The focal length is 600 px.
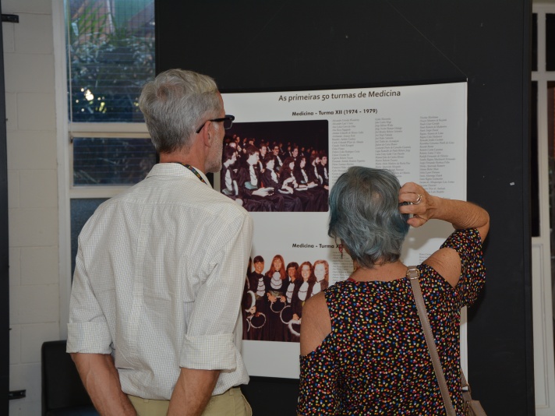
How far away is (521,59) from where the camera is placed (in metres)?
2.39

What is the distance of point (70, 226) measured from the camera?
361cm

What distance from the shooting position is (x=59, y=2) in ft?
11.6

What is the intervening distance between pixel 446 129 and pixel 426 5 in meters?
0.52

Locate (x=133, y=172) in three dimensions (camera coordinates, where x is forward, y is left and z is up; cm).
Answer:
(378, 91, 22)

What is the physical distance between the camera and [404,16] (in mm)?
2469

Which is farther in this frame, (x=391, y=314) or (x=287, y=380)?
(x=287, y=380)

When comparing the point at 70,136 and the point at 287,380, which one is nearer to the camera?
the point at 287,380

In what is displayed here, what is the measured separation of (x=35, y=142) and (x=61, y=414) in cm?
154

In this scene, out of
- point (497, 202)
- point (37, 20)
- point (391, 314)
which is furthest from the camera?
point (37, 20)

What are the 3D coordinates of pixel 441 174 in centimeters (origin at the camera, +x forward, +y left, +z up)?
(242, -66, 14)

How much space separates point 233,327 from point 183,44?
5.35 ft

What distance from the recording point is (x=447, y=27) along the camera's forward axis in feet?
7.99

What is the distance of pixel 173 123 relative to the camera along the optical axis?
160cm

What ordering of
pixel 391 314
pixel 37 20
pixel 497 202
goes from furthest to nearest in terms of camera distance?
pixel 37 20, pixel 497 202, pixel 391 314

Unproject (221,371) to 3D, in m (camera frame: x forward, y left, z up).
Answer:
(1.59, 0.15, -0.44)

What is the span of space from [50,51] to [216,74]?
1378mm

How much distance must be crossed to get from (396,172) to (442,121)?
0.90ft

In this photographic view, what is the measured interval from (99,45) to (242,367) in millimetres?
2727

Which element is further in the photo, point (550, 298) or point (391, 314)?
point (550, 298)

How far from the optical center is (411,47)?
2471mm

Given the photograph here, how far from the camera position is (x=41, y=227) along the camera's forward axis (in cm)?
352

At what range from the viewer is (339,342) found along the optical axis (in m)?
1.44
